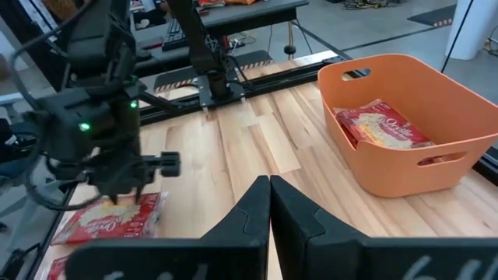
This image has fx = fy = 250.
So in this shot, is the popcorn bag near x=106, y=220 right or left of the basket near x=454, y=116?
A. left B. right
A. left
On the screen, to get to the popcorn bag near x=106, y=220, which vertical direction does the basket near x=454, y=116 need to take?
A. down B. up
A. down
